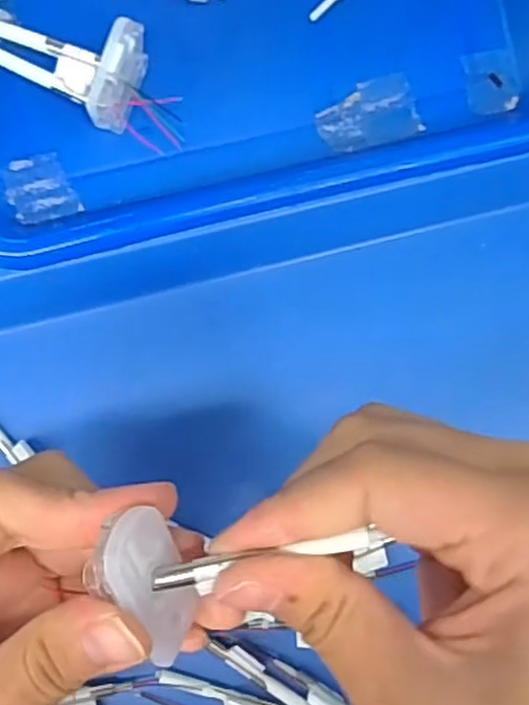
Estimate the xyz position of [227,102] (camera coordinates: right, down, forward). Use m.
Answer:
(-0.016, -0.098, 0.282)

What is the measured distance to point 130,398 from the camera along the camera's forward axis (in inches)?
10.92

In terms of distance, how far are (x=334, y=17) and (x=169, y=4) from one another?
6.5 centimetres

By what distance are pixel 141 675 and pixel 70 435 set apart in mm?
98

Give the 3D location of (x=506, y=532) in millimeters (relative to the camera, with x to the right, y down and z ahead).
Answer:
(44, 34, 129)

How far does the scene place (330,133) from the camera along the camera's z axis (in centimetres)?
28.6

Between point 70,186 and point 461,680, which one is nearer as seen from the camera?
point 461,680

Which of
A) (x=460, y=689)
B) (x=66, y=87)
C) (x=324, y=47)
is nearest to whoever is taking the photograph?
(x=460, y=689)

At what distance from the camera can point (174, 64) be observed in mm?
281

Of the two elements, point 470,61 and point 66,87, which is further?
point 470,61

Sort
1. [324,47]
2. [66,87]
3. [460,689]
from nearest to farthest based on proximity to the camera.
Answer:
[460,689] < [66,87] < [324,47]

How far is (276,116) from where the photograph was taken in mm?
284

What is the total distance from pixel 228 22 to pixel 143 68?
39 millimetres

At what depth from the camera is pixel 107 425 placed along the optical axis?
271 millimetres

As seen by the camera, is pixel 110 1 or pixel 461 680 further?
pixel 110 1

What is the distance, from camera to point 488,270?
301 millimetres

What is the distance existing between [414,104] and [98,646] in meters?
0.240

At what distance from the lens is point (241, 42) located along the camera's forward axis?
28.3 cm

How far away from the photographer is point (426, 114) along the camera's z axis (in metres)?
0.291

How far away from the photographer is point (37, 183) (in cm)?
26.6

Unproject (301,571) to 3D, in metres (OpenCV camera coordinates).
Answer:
(0.008, 0.047, 0.144)

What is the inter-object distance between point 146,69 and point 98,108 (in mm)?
32
